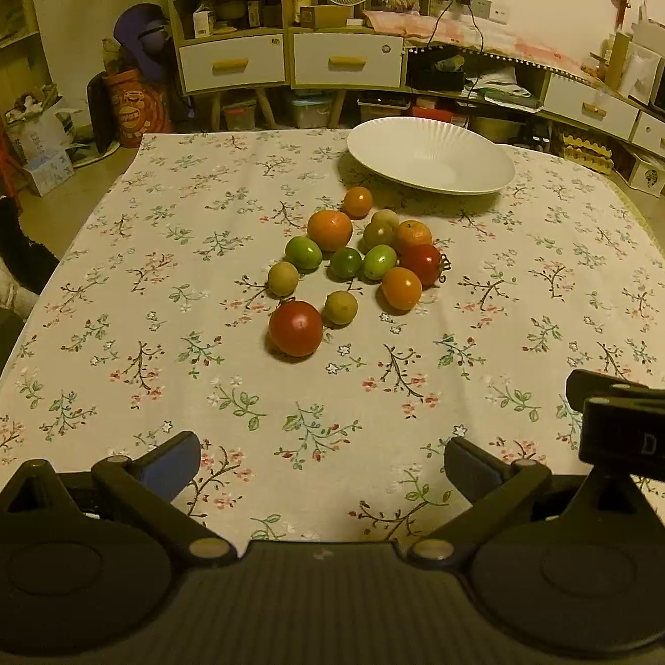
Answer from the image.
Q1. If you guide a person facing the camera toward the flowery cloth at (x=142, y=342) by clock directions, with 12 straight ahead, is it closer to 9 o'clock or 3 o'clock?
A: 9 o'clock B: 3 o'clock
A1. B

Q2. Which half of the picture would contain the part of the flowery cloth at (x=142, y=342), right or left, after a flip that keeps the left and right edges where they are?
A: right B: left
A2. B

